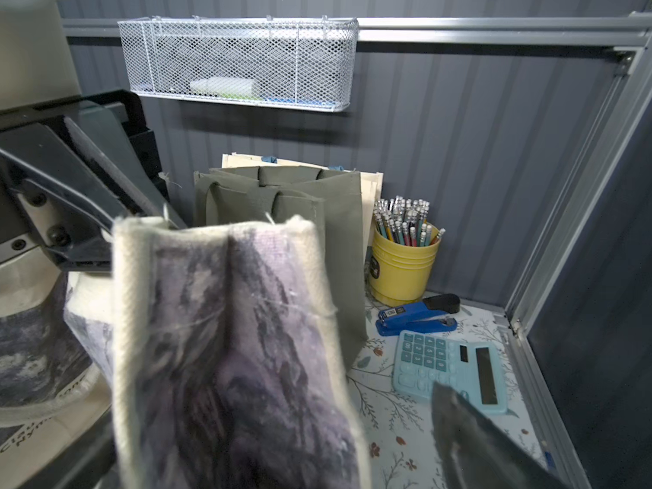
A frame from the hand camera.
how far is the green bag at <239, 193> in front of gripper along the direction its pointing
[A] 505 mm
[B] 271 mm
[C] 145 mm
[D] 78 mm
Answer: B
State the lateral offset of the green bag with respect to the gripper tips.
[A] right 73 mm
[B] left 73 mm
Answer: B
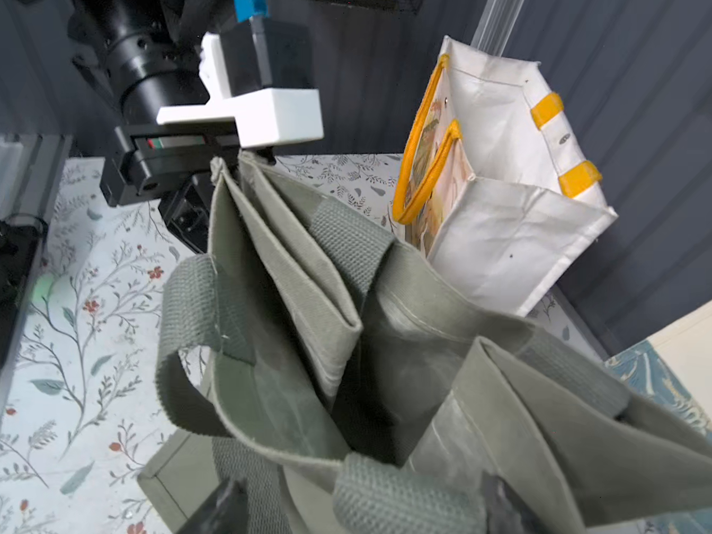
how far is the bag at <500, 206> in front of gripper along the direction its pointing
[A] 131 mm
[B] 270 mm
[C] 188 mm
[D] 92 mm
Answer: B
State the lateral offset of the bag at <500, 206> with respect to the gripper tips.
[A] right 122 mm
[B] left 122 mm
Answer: A
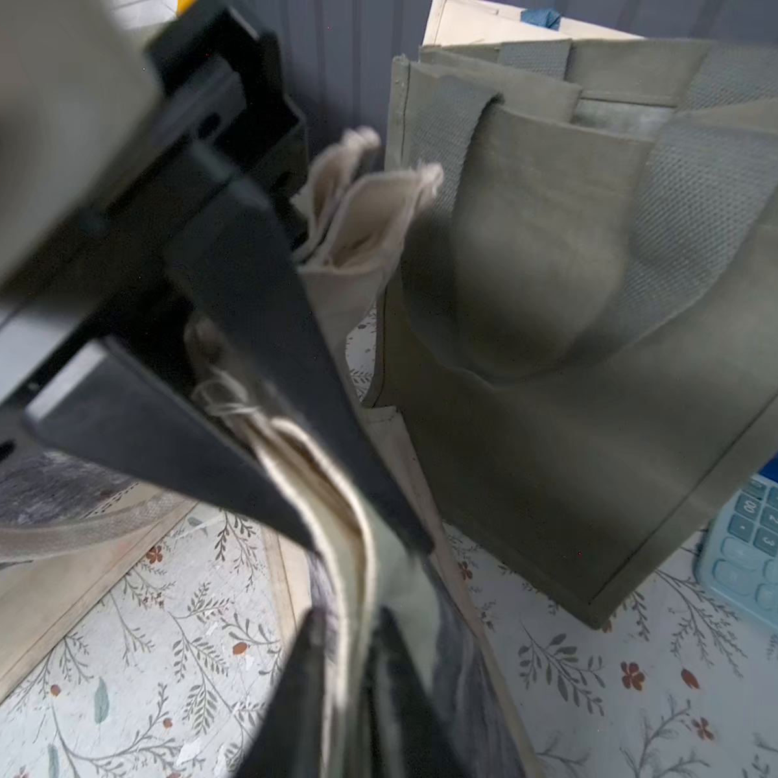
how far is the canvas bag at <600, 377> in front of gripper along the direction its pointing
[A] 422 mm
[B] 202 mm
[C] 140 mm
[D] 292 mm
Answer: C
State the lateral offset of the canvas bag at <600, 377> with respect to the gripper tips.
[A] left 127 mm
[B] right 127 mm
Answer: B
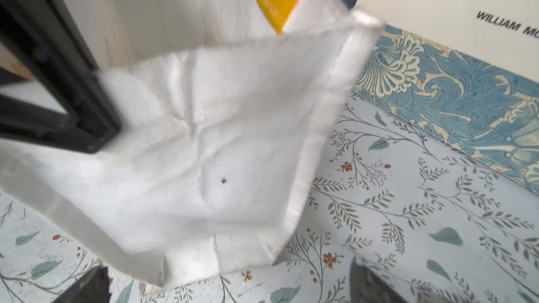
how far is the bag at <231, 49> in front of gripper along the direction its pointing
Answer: 28 mm
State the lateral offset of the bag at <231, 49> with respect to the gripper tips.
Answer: left 1 mm
